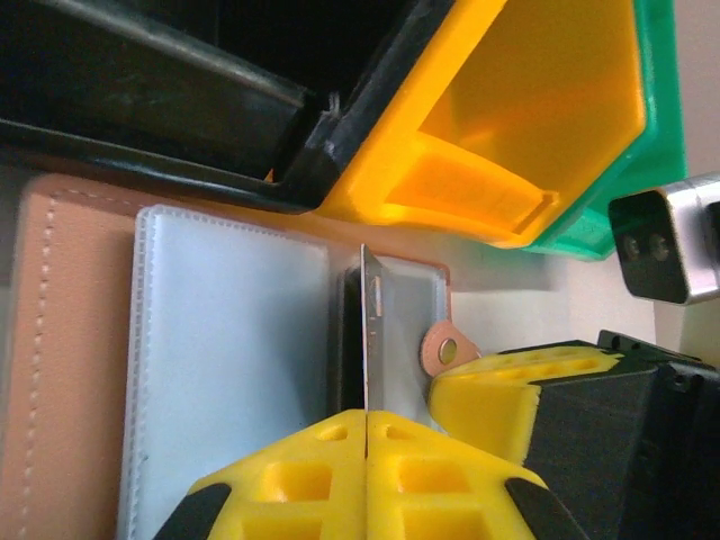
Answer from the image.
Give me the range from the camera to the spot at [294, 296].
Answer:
12.4 centimetres.
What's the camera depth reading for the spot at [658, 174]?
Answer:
25.5 centimetres.
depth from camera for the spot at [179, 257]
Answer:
10.1 centimetres.
